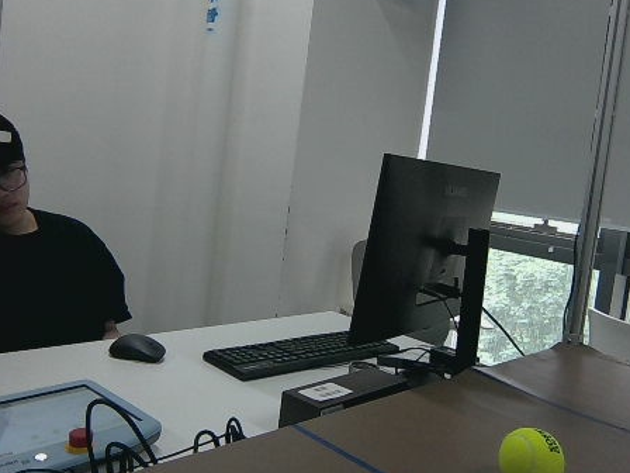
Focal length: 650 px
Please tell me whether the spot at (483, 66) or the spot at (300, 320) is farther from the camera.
The spot at (483, 66), by depth.

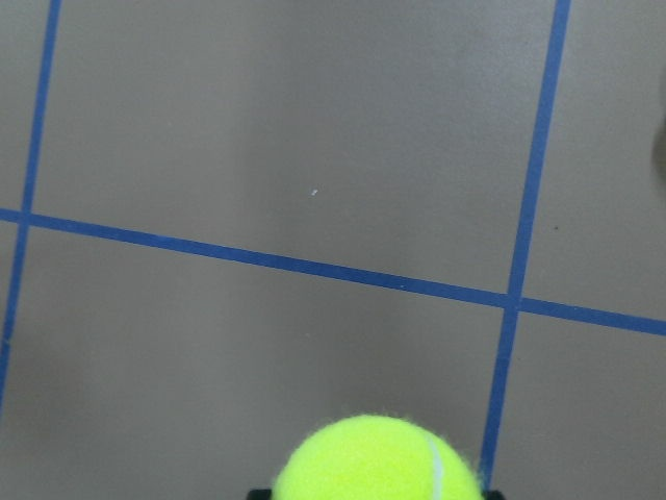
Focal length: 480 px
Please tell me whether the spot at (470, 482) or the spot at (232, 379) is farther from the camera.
The spot at (232, 379), by depth.

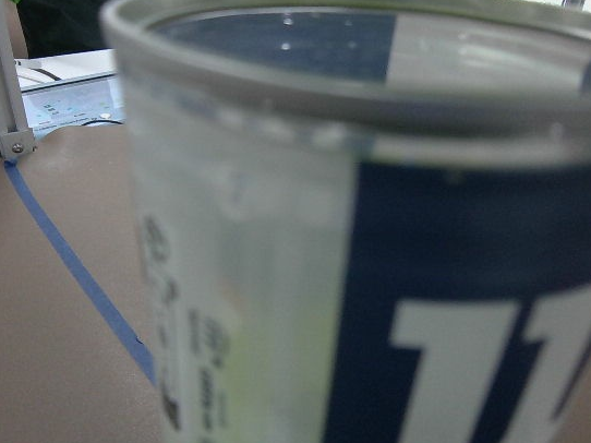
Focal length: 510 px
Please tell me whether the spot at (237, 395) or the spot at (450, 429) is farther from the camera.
The spot at (237, 395), by depth.

